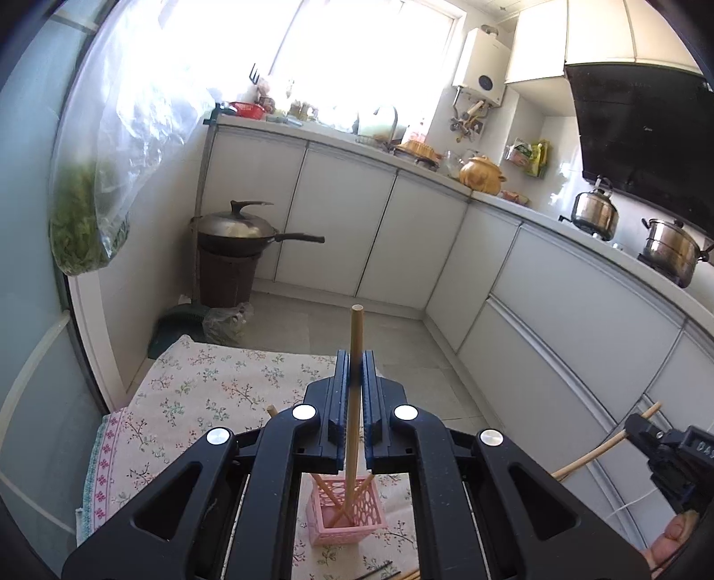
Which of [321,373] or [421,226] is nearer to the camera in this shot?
[321,373]

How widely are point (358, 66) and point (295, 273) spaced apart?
4.596 feet

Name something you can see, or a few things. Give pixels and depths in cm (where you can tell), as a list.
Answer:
- wooden chopstick (355, 330)
- brown bin (227, 280): 92.3 cm
- floral tablecloth (201, 393): 41.1 cm
- pink lattice holder (361, 522): 26.0 cm

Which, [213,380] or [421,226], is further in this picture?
[421,226]

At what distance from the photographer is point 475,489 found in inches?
2.28

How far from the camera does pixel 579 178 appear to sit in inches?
41.89

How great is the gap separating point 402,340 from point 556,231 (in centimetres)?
85.9

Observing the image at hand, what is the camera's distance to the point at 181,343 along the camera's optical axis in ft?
1.676

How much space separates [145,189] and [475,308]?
125.1 cm

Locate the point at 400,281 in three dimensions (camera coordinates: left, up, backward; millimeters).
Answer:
(-218, 50, -1387)

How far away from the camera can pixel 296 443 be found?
0.230 ft

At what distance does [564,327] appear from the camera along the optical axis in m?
0.661

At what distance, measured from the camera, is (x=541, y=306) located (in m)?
0.768

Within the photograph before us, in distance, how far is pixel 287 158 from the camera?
3.303ft

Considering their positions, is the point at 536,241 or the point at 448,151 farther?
the point at 448,151

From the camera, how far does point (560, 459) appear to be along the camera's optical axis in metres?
0.528

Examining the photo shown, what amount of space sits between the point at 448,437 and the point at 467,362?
1.136m

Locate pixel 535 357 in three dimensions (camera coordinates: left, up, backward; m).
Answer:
(-0.586, -0.217, -0.750)
